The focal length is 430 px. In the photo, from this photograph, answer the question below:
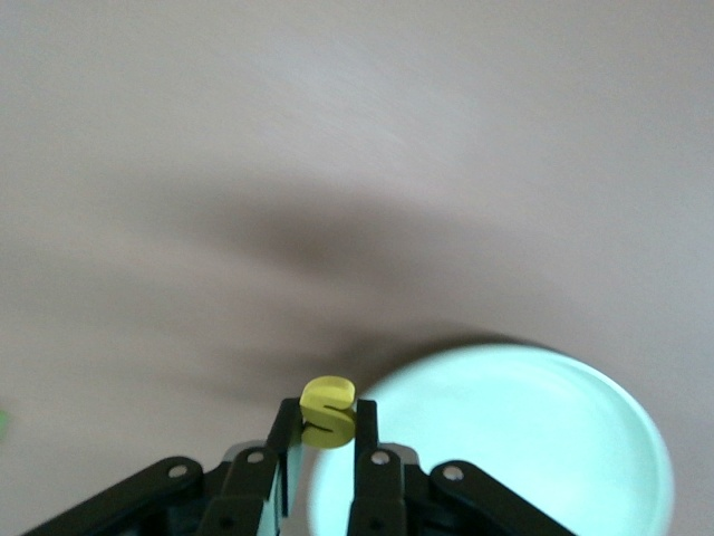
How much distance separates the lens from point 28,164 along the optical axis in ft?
0.713

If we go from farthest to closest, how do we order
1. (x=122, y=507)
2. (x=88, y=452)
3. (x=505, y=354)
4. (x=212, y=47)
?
(x=88, y=452), (x=505, y=354), (x=212, y=47), (x=122, y=507)

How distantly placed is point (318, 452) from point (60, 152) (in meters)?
0.214

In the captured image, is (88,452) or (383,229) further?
(88,452)

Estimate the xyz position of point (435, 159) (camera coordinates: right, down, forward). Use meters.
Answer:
(0.039, -0.056, 0.220)

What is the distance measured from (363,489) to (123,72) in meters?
0.216

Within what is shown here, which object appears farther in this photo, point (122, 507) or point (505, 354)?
point (505, 354)

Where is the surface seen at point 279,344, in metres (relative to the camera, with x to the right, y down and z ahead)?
(-0.045, 0.042, 0.242)

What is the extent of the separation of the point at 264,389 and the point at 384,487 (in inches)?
6.14

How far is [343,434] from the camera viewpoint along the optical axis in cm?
14.7

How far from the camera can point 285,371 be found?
0.806ft

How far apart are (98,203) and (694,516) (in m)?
0.400

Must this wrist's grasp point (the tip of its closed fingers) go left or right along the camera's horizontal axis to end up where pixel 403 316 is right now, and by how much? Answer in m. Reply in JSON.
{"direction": "right", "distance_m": 0.035}

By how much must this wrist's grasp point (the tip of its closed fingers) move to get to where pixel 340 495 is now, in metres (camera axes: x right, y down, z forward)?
(0.000, 0.068, 0.080)

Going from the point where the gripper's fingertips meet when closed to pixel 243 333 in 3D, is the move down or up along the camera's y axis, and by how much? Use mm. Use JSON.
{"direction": "up", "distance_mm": 24}

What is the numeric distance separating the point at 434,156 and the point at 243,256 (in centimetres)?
11.2

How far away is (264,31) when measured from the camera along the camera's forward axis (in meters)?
0.205

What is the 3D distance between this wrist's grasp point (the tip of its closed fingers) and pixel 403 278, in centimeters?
9.6

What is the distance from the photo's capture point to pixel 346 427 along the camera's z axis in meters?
0.145

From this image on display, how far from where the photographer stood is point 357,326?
240 millimetres

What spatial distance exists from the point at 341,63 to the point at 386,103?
0.094ft

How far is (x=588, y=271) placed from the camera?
235 millimetres

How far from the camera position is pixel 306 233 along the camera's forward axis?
228 mm

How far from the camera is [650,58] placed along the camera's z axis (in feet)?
0.692

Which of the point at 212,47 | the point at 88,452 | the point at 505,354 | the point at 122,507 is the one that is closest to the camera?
the point at 122,507

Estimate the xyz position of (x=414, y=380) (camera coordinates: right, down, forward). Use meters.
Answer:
(0.029, 0.059, 0.232)

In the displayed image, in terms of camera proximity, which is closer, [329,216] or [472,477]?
[472,477]
